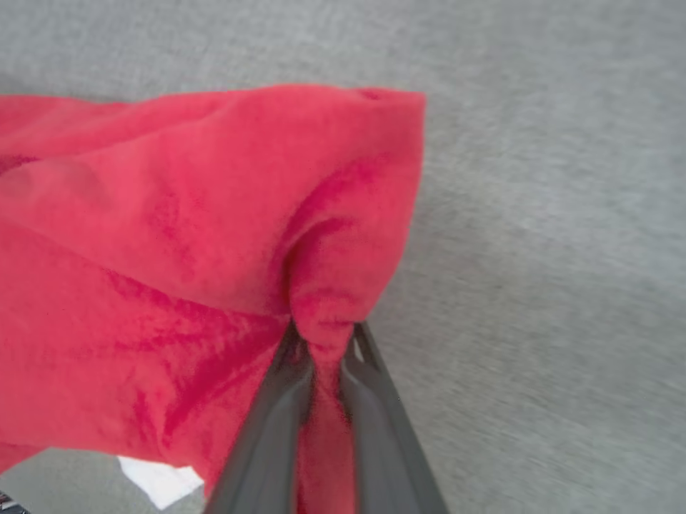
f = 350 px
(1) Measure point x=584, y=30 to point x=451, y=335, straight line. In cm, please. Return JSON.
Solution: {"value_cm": 11.2}
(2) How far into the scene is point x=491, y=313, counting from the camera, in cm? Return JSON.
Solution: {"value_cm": 12.3}
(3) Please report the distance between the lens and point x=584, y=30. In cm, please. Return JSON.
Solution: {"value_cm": 12.1}
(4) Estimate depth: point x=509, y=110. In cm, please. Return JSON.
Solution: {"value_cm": 12.2}
